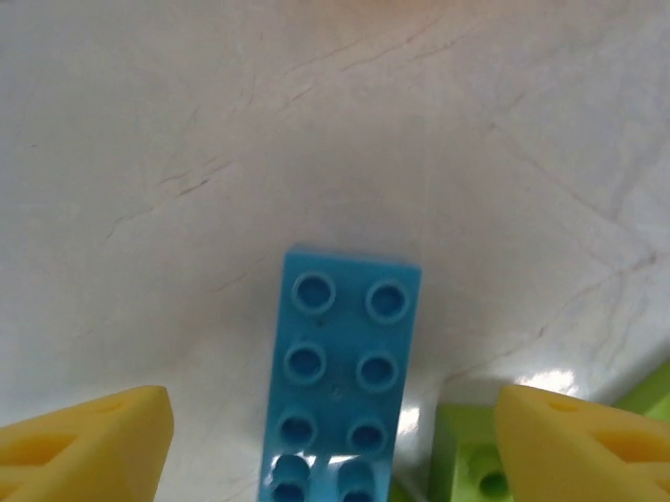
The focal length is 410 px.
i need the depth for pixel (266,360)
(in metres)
Its depth is about 0.114 metres.
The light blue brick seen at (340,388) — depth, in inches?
Depth: 3.7 inches.
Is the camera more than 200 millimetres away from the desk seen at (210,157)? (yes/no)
No
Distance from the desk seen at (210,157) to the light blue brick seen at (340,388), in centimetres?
roughly 6.7 centimetres
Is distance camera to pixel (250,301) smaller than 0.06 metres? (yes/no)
No
